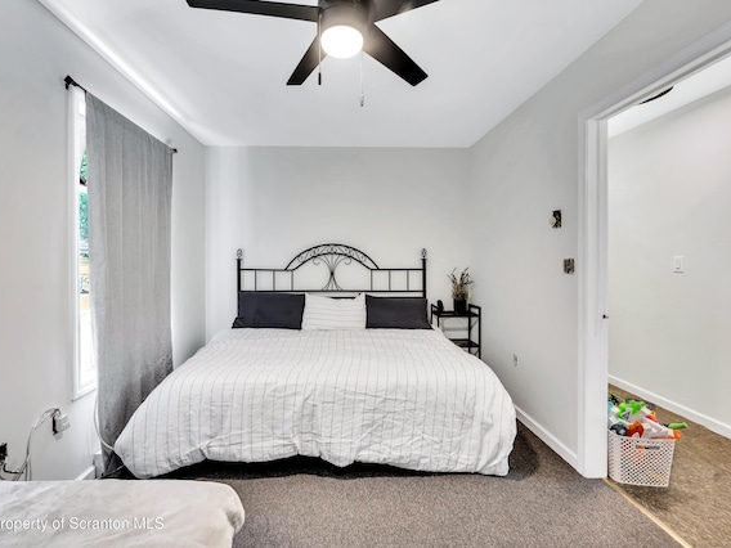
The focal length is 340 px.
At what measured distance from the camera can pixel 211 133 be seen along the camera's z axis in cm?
325

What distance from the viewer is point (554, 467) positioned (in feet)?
7.12

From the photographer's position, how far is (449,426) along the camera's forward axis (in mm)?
2005

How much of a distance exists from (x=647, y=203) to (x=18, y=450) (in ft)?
15.2

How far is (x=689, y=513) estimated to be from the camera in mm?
1789

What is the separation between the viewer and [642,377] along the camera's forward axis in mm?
3276

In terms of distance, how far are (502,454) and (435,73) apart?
7.84 feet

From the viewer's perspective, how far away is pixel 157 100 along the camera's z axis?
2586mm

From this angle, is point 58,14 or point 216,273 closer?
point 58,14

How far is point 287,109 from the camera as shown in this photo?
276cm

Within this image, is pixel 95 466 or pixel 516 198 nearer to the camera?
pixel 95 466

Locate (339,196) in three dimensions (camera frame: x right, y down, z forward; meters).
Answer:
(-0.29, -0.85, 3.71)

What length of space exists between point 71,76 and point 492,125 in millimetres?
3086

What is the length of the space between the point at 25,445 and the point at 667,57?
3.40 metres

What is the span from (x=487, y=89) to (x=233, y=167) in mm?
2562

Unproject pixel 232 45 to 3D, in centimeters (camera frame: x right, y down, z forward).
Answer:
(-77, -131, 193)

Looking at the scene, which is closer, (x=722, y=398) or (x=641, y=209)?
(x=722, y=398)

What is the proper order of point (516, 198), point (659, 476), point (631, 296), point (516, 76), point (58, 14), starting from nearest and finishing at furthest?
point (58, 14) < point (659, 476) < point (516, 76) < point (516, 198) < point (631, 296)

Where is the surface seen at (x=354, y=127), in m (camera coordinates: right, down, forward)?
(-0.11, -1.35, 3.16)

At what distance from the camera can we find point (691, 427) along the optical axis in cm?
271

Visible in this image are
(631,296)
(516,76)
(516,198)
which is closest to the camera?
(516,76)

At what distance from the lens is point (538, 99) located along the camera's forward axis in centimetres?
255

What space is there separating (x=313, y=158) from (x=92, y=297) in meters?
2.48
